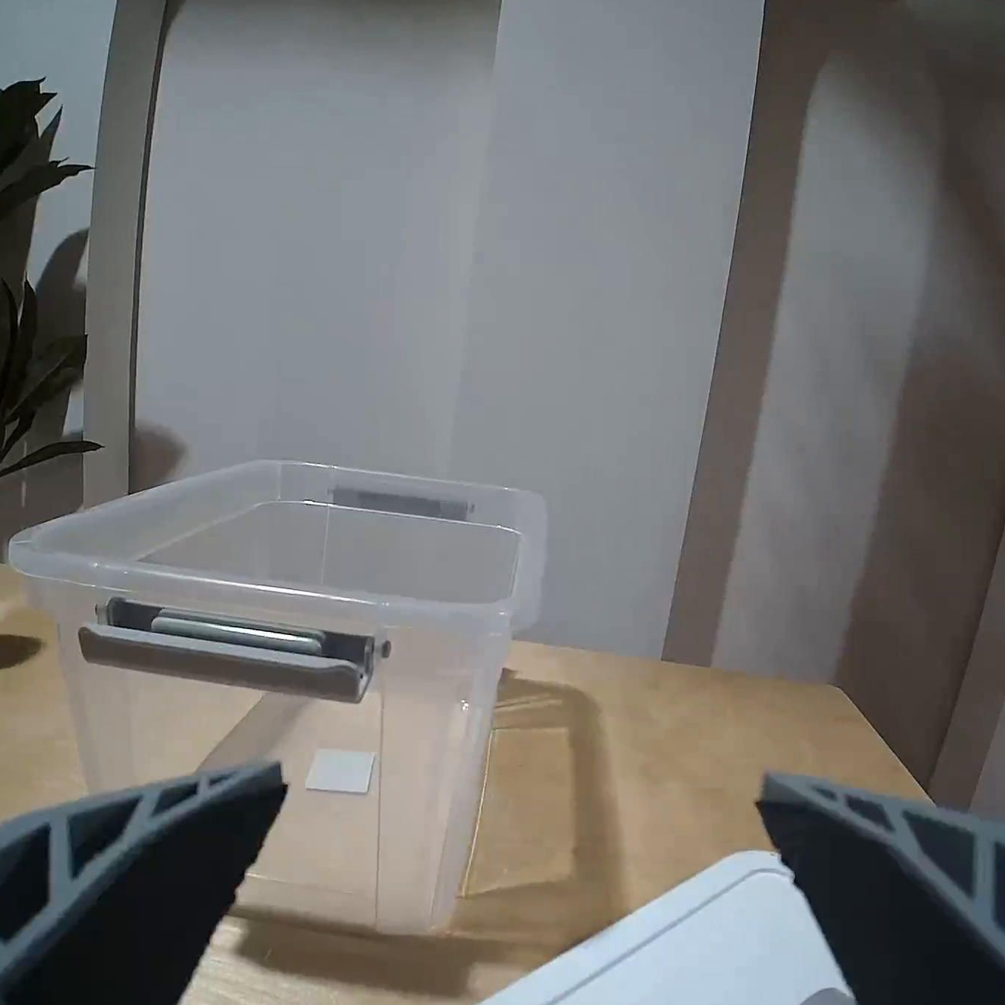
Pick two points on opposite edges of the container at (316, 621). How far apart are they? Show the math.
Actual span ~ 16.5 cm
Edges: (60, 661), (491, 715)
Span in pixels = sqrt((491 - 60)**2 + (715 - 661)**2) = 434 px
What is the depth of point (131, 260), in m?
1.563
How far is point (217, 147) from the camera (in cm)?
152.8
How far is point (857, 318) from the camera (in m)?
1.572
